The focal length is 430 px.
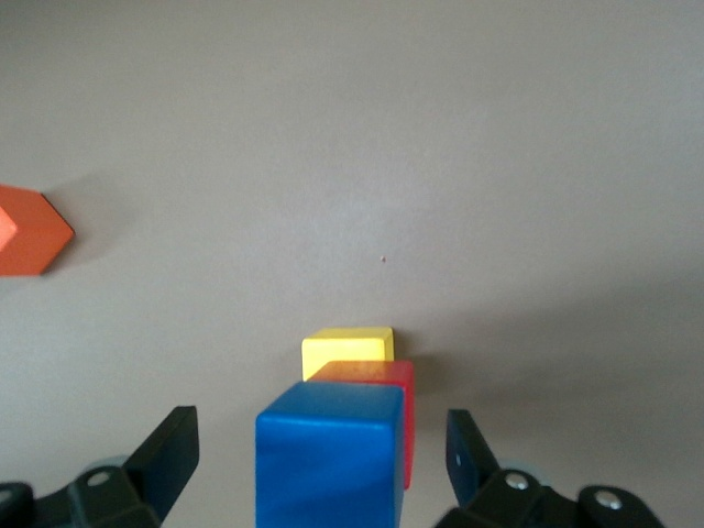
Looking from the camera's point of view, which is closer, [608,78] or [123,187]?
[608,78]

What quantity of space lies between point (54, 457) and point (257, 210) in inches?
10.47

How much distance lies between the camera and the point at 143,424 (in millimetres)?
329

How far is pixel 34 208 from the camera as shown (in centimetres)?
32.1

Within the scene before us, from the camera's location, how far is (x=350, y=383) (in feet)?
0.645

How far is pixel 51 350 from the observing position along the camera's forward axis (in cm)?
34.6

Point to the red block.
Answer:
(405, 429)

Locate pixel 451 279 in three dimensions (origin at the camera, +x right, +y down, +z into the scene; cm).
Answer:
(6.5, 0.9, 28.4)

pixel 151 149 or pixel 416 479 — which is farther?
pixel 151 149

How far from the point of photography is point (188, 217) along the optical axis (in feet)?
1.056

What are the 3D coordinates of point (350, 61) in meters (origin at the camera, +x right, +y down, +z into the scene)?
(-0.003, -0.144, 0.298)

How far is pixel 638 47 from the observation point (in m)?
0.262

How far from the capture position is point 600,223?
0.266 m

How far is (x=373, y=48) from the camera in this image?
29.4cm

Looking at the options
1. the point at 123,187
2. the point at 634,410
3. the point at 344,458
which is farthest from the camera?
the point at 123,187

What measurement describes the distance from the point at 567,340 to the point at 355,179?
17.4 cm

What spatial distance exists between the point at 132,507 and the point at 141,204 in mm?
287

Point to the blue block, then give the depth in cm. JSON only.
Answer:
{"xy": [330, 462], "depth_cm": 15.1}

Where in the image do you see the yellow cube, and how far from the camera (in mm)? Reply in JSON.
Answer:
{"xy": [347, 343], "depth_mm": 252}

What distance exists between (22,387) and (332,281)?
0.282 metres
